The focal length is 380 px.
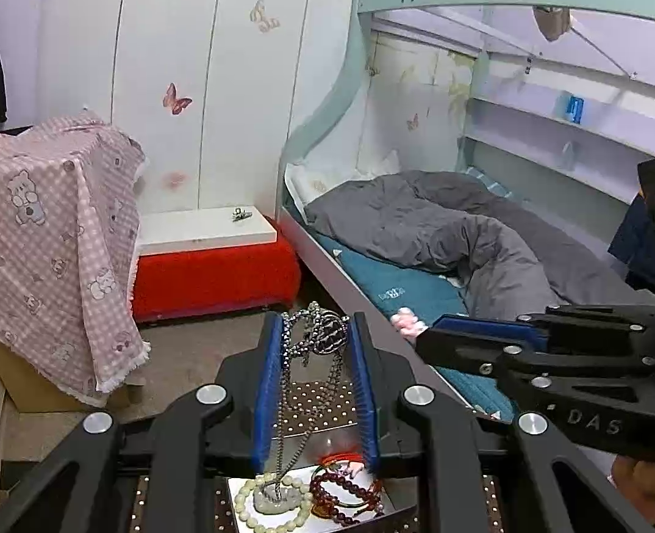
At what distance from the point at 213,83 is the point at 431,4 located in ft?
2.99

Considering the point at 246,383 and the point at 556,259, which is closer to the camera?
the point at 246,383

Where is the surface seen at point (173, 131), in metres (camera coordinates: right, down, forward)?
(-0.633, -0.545, 1.385)

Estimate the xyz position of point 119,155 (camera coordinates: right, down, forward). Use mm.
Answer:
(-690, -356, 1076)

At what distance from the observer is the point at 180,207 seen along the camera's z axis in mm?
1563

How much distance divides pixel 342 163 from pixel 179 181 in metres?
0.78

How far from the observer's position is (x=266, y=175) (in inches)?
66.00

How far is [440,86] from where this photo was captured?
1.83 meters

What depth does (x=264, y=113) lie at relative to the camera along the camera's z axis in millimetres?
1526

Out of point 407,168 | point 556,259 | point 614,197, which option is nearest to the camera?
point 556,259

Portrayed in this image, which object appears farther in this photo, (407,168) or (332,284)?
(407,168)

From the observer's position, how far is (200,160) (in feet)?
4.93

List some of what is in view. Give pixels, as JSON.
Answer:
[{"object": "silver chain", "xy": [307, 342]}]

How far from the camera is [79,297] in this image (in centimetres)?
78.5

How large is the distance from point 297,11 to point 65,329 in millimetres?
1481

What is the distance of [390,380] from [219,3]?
5.235 feet

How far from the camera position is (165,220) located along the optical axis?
1.46 metres

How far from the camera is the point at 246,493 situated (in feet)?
0.93
